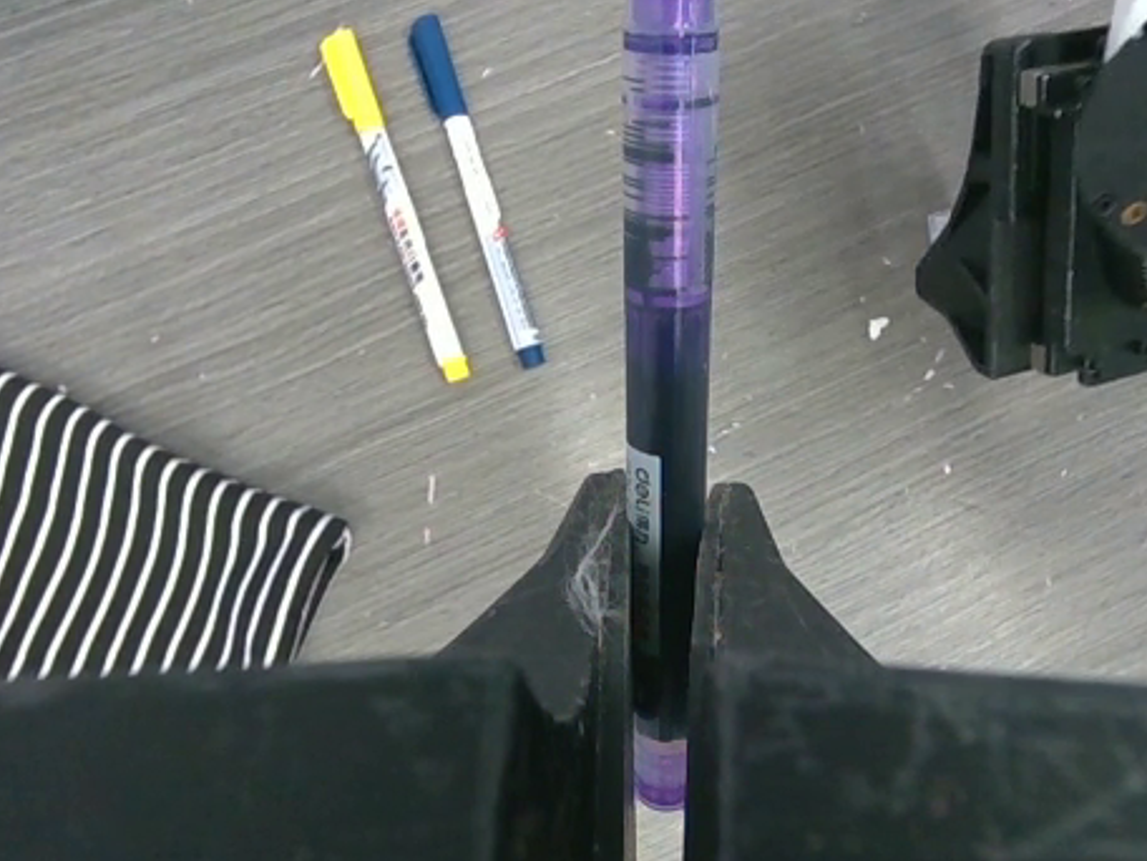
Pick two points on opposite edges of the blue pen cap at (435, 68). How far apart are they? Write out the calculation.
Real size ≈ 3.9 cm
Endpoints: (420, 19), (450, 115)
Apparent size = sqrt((450 - 420)^2 + (115 - 19)^2) = 101 px
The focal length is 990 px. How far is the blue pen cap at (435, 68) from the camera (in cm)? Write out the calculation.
Depth = focal length * real size / apparent size = 990 * 3.9 / 101 = 38.2 cm
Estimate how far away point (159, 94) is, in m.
0.371
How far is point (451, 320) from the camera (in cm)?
37.5
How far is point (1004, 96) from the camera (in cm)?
26.9
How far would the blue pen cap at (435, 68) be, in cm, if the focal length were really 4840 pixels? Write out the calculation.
Depth = focal length * real size / apparent size = 4840 * 3.9 / 101 = 186.9 cm
